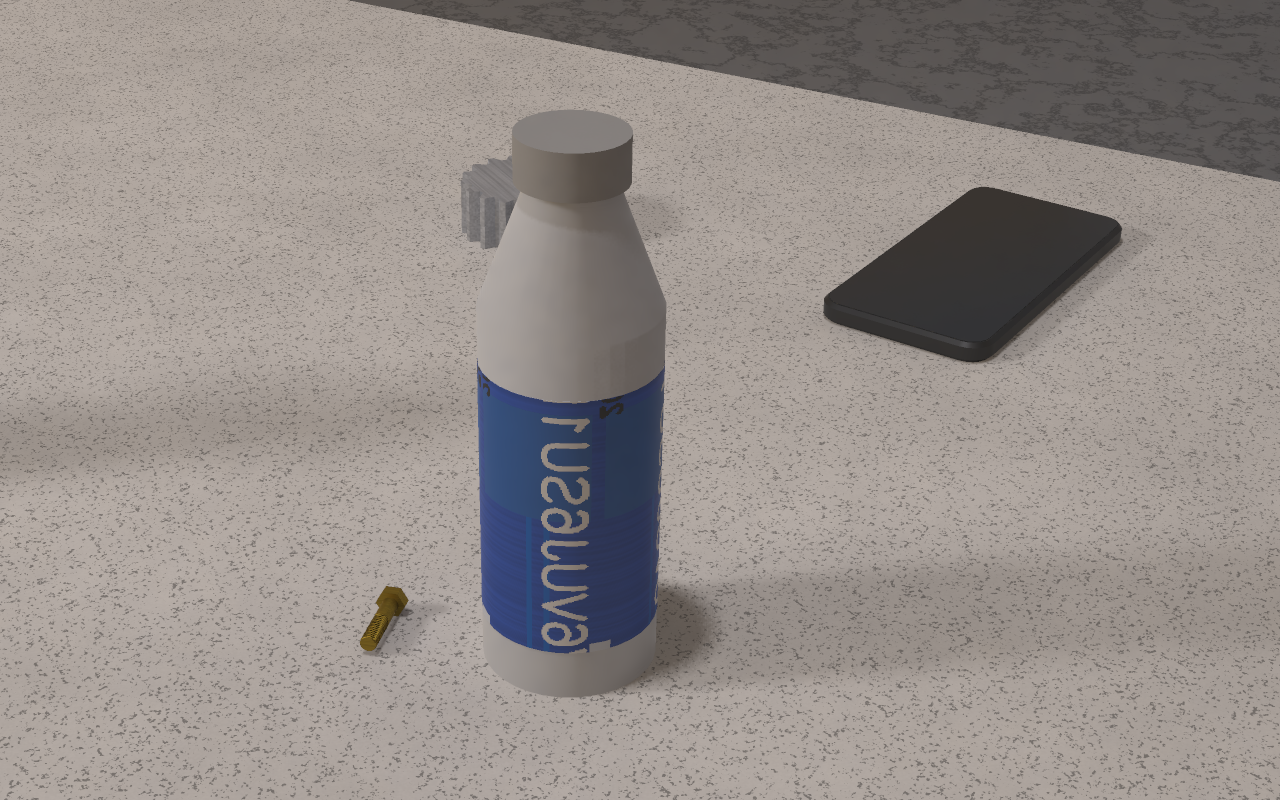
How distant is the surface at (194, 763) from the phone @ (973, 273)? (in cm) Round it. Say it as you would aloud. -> thirty-eight centimetres
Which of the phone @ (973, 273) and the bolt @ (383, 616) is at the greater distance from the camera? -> the phone
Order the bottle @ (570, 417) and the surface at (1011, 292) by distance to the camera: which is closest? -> the bottle @ (570, 417)
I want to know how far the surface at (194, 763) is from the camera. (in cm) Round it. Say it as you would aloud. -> fifty-one centimetres
